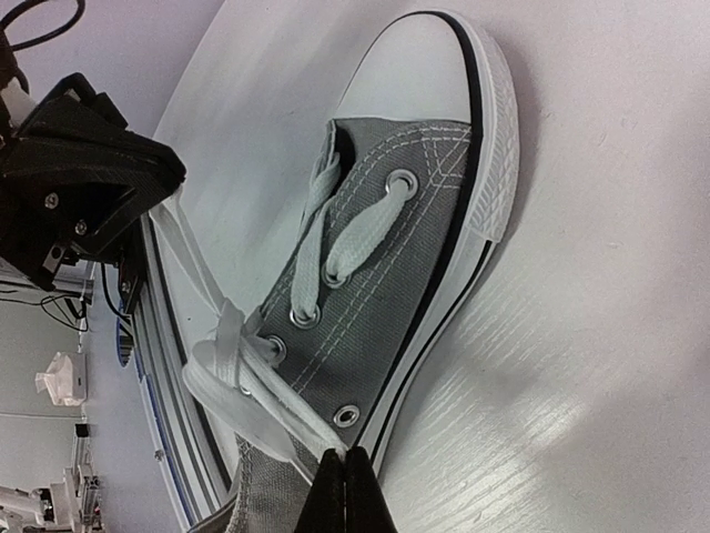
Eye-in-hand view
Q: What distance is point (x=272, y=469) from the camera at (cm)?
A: About 11.3 cm
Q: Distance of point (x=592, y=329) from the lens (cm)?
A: About 10.5 cm
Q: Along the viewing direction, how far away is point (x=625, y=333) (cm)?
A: About 9.7 cm
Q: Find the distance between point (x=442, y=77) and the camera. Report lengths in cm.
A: About 11.1 cm
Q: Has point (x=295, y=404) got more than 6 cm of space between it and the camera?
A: Yes
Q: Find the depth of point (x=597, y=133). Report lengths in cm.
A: About 11.0 cm
